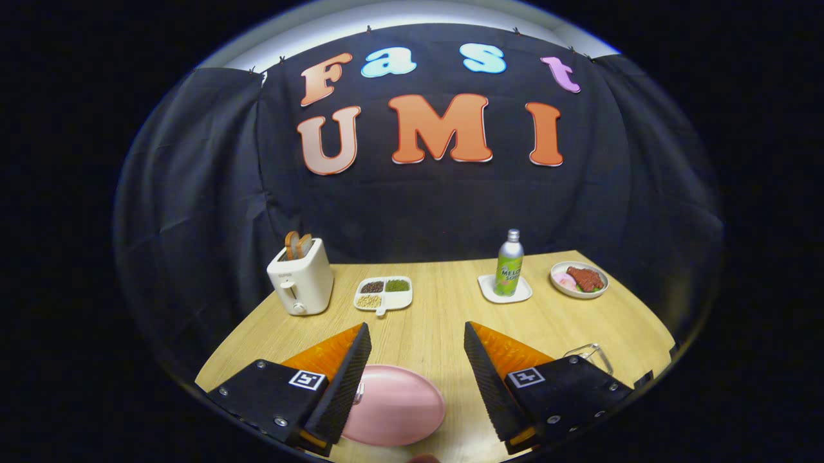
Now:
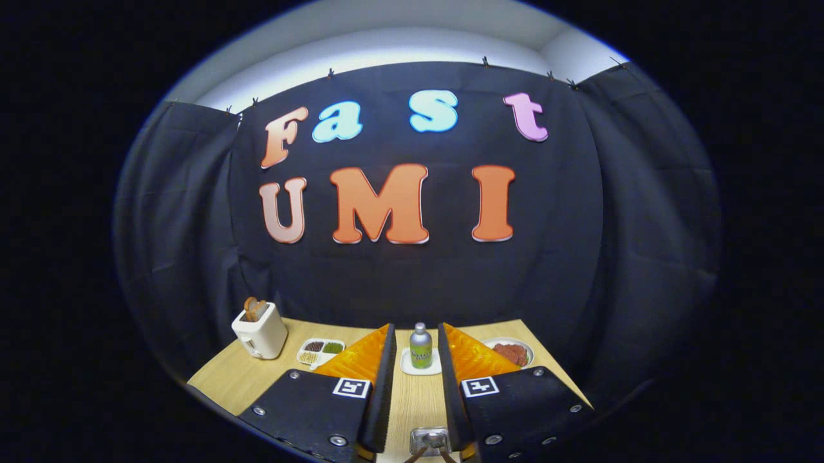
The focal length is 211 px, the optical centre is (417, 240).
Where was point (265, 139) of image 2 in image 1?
[302, 83]
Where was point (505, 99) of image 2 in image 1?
[541, 58]
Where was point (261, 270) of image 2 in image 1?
[291, 216]
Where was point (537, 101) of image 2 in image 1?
[567, 65]
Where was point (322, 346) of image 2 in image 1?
[382, 285]
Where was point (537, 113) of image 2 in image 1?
[568, 73]
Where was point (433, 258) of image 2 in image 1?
[494, 178]
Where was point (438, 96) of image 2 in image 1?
[485, 49]
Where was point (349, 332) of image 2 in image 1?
[408, 267]
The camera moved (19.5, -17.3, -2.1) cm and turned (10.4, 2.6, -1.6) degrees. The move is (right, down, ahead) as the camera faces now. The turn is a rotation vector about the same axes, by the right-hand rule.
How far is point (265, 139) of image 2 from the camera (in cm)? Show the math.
Same point in image 1: (302, 83)
Lens distortion: too large to triangulate
Estimated depth: about 68.1 cm
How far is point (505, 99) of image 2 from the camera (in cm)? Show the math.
Same point in image 1: (541, 58)
Lens distortion: too large to triangulate
Estimated depth: about 60.0 cm
